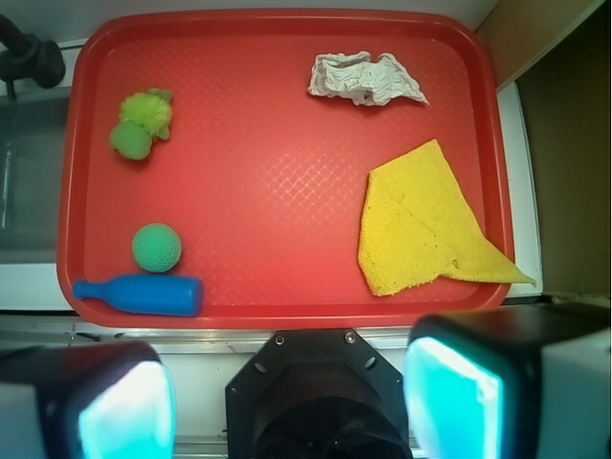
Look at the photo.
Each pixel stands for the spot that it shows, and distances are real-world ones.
**Question:** Report the point-to-point distance between point <106, 264> and point <191, 194>. Tell me briefly.
**Answer:** The straight-line distance between point <106, 264> and point <191, 194> is 0.099 m.

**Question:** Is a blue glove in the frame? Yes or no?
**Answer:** No.

**Question:** I want to know how far the yellow cloth is from the camera. Use a full sentence.
**Answer:** The distance from the camera to the yellow cloth is 0.280 m.

**Question:** The red tray located at <288, 190> is how far from the camera? Use a full sentence.
**Answer:** From where the picture was taken, the red tray located at <288, 190> is about 0.288 m away.

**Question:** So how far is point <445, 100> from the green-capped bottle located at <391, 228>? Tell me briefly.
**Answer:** I can't spot any green-capped bottle.

**Question:** At which pixel can you see the blue bottle, and how far away, in meters?
**Answer:** <143, 295>, 0.250 m

**Question:** plush turtle visible? Yes or no?
**Answer:** Yes.

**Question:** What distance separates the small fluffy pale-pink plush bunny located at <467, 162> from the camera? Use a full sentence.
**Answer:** I can't see the small fluffy pale-pink plush bunny here.

**Question:** Please compute the straight-line distance between point <155, 245> and point <415, 75>. Use a full sentence.
**Answer:** Measured in 3D, the distance from point <155, 245> to point <415, 75> is 0.293 m.

